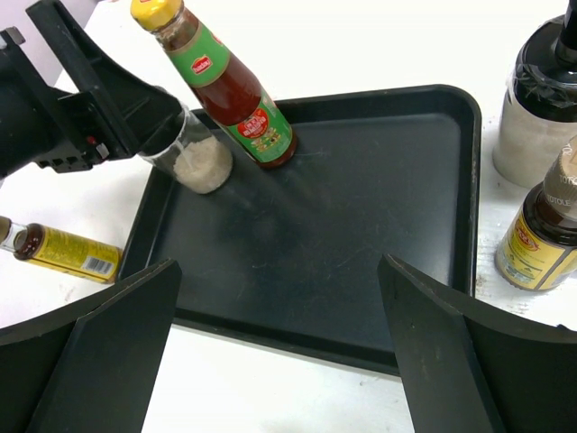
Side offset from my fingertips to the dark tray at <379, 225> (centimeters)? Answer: Right by 8.2 cm
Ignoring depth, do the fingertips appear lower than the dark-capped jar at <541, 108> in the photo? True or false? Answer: True
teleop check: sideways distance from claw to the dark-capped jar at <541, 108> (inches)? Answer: Right by 5.7 in
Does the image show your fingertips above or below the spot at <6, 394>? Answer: Above
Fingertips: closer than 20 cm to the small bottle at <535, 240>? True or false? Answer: True
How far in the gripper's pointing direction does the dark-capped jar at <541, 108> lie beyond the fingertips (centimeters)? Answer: 9.1 cm
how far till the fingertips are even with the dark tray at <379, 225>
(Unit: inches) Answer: 4.4 in
